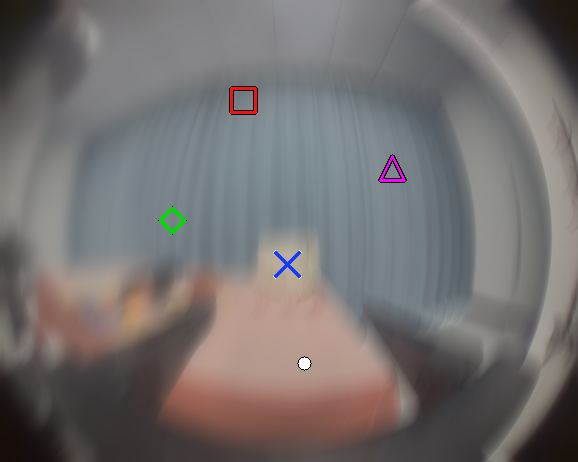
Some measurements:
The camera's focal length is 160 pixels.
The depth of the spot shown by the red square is 128.4 cm.
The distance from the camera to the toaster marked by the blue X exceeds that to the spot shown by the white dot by 30.6 cm.
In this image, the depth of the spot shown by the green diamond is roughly 118.2 cm.
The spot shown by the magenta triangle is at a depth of 122.3 cm.
